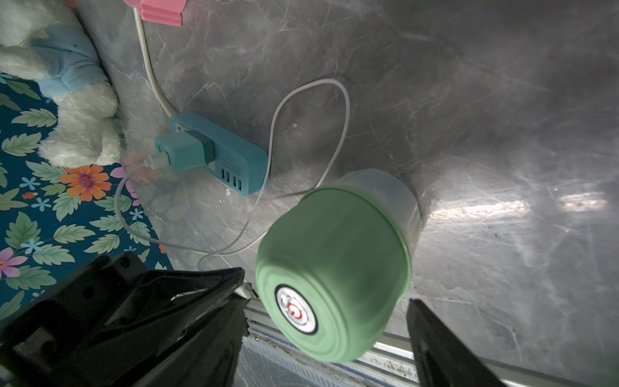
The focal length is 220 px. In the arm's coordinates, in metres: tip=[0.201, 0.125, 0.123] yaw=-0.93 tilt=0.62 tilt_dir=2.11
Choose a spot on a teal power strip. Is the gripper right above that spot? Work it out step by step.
Teal power strip: at (237, 165)
Where the gripper would land: (323, 309)
Error right in the picture: about -0.172 m
Error up in the picture: about 0.010 m
Picture right, in the arm's axes = (cos(yaw), sin(yaw)) = (cos(-0.93), sin(-0.93)) = (0.598, -0.802)
Picture up, in the arm's axes = (-sin(yaw), cos(yaw)) = (0.802, 0.598)
Move = error right * picture right + error up * picture up = -0.172 * (0.598, -0.802) + 0.010 * (0.802, 0.598) = (-0.095, 0.144) m
Goal = tip + move = (0.201, 0.125) + (-0.095, 0.144) = (0.106, 0.269) m
Distance to move = sqrt((-0.095)^2 + 0.144^2) = 0.173 m
Lined up (within 0.02 m)? 0.173 >= 0.02, so no
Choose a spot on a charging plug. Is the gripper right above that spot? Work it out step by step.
Charging plug: at (188, 147)
Where the gripper would land: (323, 309)
Error right in the picture: about -0.215 m
Error up in the picture: about 0.029 m
Picture right, in the arm's axes = (cos(yaw), sin(yaw)) = (cos(-0.93), sin(-0.93)) = (0.598, -0.802)
Picture up, in the arm's axes = (-sin(yaw), cos(yaw)) = (0.802, 0.598)
Move = error right * picture right + error up * picture up = -0.215 * (0.598, -0.802) + 0.029 * (0.802, 0.598) = (-0.105, 0.190) m
Goal = tip + move = (0.201, 0.125) + (-0.105, 0.190) = (0.096, 0.315) m
Distance to move = sqrt((-0.105)^2 + 0.190^2) = 0.217 m
Lined up (within 0.02 m)? 0.217 >= 0.02, so no
